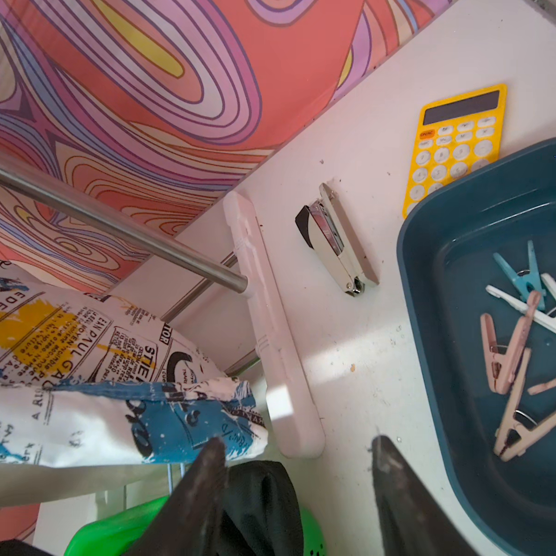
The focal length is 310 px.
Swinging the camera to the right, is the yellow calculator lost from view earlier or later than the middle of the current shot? later
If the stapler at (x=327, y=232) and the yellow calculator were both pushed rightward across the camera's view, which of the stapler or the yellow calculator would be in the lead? the yellow calculator
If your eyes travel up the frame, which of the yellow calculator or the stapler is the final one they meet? the yellow calculator
